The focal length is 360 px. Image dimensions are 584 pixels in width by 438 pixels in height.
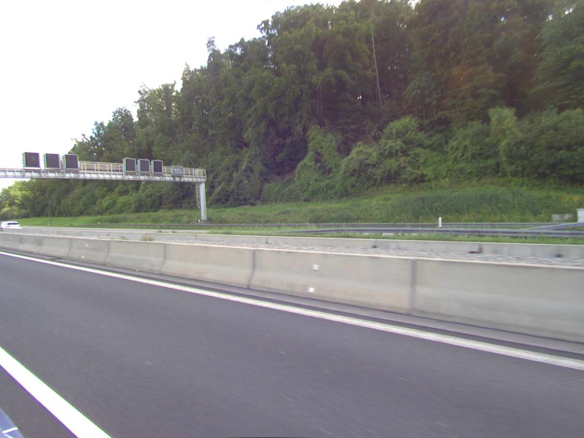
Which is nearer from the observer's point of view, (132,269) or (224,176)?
(132,269)

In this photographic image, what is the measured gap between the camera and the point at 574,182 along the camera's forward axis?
124 feet

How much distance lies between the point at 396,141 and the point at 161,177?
31240mm

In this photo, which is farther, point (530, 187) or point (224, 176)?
point (224, 176)

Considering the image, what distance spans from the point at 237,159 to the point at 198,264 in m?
60.4

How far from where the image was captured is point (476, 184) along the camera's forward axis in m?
41.2

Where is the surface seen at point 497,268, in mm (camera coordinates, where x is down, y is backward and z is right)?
(651, -5163, 2791)

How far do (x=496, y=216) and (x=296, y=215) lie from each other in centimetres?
2244

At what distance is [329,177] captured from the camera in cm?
5856

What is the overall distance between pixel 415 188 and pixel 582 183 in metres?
15.4

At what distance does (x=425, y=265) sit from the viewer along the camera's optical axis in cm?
575

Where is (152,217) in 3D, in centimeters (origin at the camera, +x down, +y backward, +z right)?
(-33, -7048, -2764)

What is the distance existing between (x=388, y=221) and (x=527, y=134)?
17.7 metres

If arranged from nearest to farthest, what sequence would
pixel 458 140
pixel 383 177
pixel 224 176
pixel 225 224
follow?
pixel 458 140 < pixel 383 177 < pixel 225 224 < pixel 224 176

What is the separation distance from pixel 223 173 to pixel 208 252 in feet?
202

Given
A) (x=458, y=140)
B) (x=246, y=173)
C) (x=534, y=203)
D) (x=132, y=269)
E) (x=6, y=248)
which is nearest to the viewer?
(x=132, y=269)

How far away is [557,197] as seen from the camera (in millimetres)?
33318

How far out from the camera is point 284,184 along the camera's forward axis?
6294cm

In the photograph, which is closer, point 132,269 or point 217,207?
point 132,269

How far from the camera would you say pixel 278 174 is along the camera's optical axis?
68367 millimetres

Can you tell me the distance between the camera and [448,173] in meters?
44.1

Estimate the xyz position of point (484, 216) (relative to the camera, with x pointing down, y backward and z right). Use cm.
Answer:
(-23, -3383, 1720)

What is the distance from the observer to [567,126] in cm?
3538
